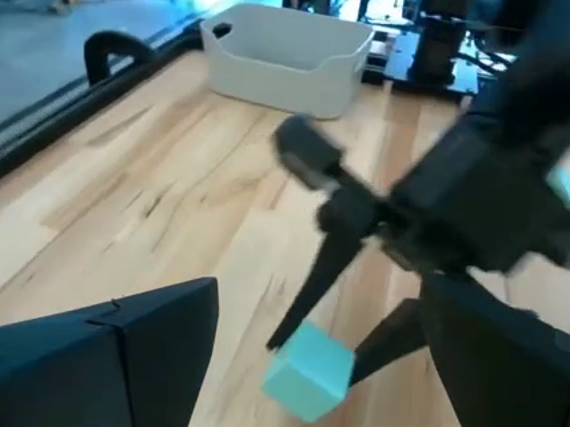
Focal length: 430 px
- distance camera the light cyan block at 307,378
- ~8.0 inches
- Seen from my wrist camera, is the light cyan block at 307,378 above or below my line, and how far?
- Down 3.3 inches
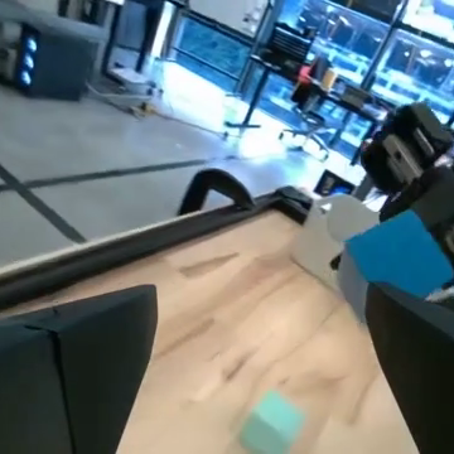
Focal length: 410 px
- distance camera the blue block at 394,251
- ~6.1 inches
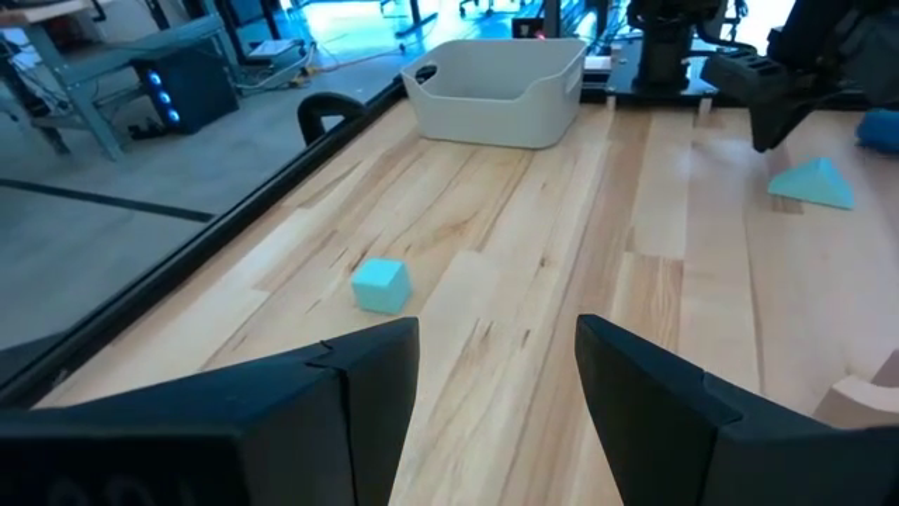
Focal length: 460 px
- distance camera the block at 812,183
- ~15.7 inches
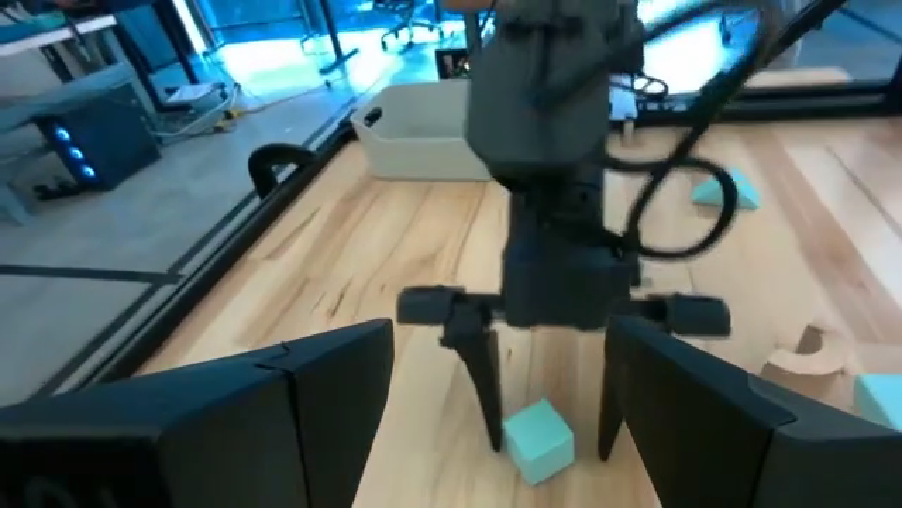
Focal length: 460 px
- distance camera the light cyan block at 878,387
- ~10.4 inches
